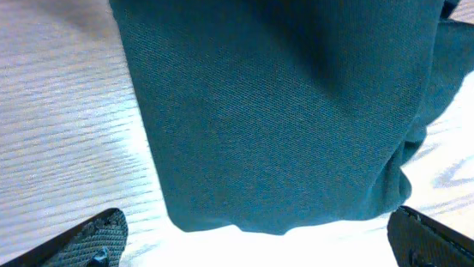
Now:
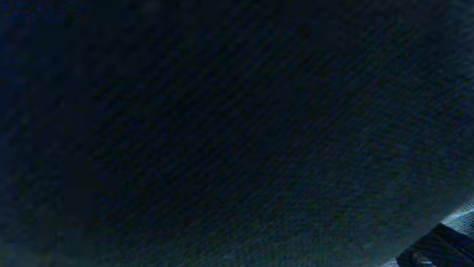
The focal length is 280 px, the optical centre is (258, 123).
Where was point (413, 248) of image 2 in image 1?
on the gripper
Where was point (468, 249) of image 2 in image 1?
on the gripper
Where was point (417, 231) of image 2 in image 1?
on the gripper
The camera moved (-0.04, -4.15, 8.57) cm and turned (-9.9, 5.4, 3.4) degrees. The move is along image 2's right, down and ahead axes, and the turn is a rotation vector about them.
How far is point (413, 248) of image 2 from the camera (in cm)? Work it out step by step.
Match in image 1: it moves with the camera, so can't triangulate
Depth ≈ 8.1 cm
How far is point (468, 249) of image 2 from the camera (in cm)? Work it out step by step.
Match in image 1: it moves with the camera, so can't triangulate
Depth ≈ 6.4 cm
